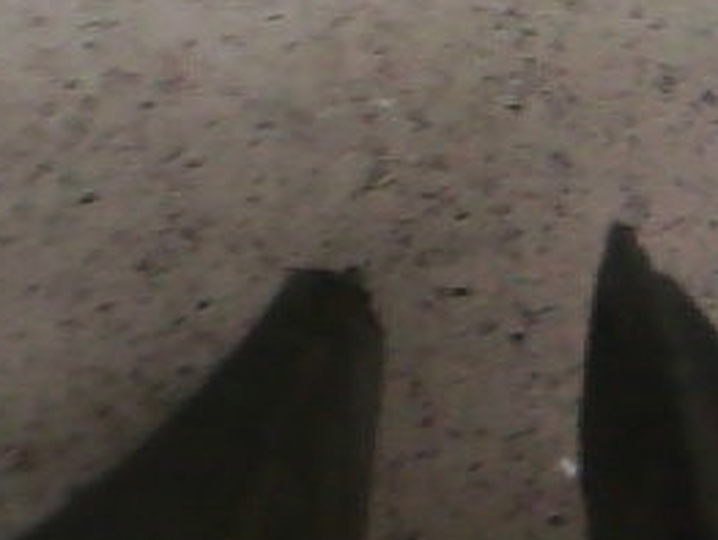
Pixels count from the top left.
Operator: If you measured from the camera, would point (508, 374) or point (661, 401) be closer?
Robot: point (661, 401)
Operator: If you measured from the camera, would point (343, 423) or point (264, 256) be closer?
Robot: point (343, 423)
Operator: If you measured from the camera, would point (711, 513) or point (127, 6) be closer?
Robot: point (711, 513)
Operator: Please estimate how far point (516, 439) lies from point (661, 401). In millimeters, please. Roughly is fine. Just the number.
Robot: 125
Operator: Say the depth of point (516, 439). In millimeters, please. Roughly is fine. Just the number.
Robot: 224
Operator: Taking depth into account, what's the distance between point (508, 374) and point (127, 6)? In millimeters, please. Roughly is fine. Just the number.
Robot: 92
